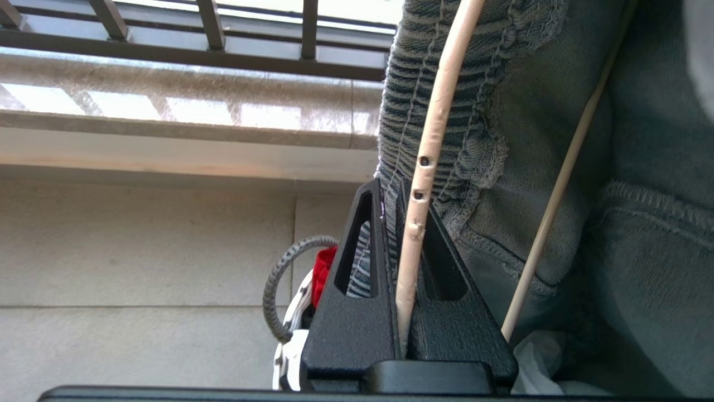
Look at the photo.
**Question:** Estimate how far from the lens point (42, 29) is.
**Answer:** around 47.8 cm

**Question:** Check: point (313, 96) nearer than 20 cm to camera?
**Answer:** no

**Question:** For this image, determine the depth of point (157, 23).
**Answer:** around 50.9 cm

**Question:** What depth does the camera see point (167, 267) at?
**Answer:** around 72.5 cm

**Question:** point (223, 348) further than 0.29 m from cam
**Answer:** yes

